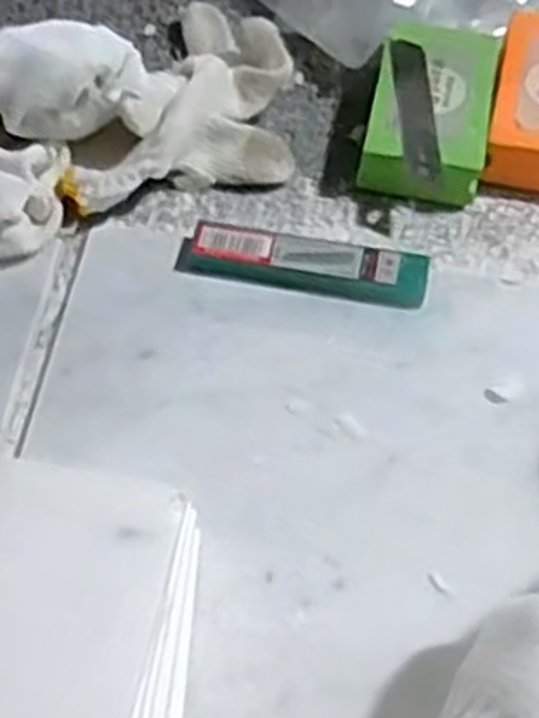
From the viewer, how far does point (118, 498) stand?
0.363 metres

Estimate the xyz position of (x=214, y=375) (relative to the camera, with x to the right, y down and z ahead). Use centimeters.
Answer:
(-2.6, 0.8, 46.1)

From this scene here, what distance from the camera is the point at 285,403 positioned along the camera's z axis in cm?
45.3

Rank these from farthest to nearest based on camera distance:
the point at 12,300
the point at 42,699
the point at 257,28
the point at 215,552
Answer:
the point at 257,28 → the point at 12,300 → the point at 215,552 → the point at 42,699

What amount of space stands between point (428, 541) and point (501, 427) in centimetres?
6.5

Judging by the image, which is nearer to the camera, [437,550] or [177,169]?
[437,550]

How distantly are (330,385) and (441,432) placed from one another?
0.054 m

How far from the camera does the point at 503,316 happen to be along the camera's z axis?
0.476m

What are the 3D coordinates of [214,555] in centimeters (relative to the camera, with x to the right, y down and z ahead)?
(-2.3, 8.3, 41.1)

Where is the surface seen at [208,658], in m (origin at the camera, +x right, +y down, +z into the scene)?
(-0.024, 0.120, 0.389)

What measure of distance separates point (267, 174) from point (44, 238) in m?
0.120

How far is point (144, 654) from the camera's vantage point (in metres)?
0.337

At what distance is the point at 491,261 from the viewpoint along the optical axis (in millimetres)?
501

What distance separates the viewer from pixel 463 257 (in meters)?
0.501

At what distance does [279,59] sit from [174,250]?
11.7 cm

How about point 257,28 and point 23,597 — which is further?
point 257,28

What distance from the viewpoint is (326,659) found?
39.2 cm

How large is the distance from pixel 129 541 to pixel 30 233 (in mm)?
188

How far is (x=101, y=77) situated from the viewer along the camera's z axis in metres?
0.478

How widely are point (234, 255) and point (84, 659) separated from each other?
219mm

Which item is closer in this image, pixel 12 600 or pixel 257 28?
pixel 12 600

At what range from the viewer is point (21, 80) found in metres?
0.468

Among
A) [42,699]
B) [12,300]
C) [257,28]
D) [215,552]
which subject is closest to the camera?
[42,699]
